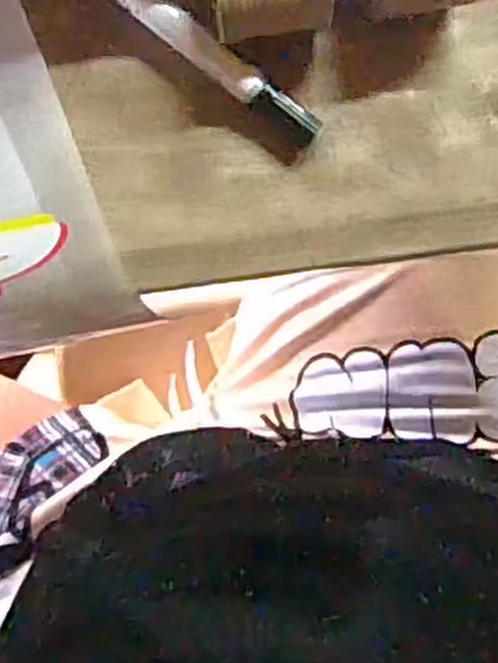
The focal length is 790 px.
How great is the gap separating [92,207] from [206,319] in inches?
13.57

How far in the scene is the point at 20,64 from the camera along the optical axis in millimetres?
296

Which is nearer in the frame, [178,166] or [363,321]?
[178,166]

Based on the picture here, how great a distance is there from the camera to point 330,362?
52.6cm

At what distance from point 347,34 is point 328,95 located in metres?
0.027

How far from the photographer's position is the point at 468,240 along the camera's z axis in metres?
0.320

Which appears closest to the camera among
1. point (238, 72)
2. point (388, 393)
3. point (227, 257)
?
point (238, 72)

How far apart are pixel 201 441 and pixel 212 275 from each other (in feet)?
0.636

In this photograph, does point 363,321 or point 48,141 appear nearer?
point 48,141

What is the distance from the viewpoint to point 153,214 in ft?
1.021

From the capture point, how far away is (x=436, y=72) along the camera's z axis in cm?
30.7

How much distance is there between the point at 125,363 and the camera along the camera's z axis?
2.108ft

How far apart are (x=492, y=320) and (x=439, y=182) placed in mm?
233

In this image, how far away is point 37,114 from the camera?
0.984ft

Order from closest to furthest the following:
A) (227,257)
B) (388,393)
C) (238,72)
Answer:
1. (238,72)
2. (227,257)
3. (388,393)

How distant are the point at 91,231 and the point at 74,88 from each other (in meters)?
0.056

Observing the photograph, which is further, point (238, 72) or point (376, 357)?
point (376, 357)

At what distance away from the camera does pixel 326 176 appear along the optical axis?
0.310m

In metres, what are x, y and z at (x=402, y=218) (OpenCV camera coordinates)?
(0.062, -0.046, 0.314)

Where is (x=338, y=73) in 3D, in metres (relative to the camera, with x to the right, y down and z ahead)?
(0.036, -0.105, 0.306)

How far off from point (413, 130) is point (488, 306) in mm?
239

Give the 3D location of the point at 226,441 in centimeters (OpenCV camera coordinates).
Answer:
(-1.2, 6.2, 49.7)

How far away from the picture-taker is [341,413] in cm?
51.9
